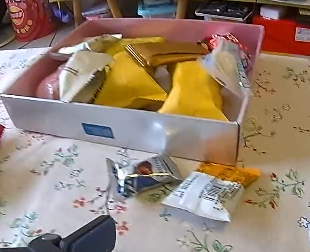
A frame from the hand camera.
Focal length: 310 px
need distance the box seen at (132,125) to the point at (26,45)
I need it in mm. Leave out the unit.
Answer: 1277
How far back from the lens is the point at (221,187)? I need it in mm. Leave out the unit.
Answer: 207
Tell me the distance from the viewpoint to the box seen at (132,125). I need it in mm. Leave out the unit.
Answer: 251
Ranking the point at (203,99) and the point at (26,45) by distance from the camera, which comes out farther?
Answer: point at (26,45)
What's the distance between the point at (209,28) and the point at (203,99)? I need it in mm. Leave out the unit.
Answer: 160
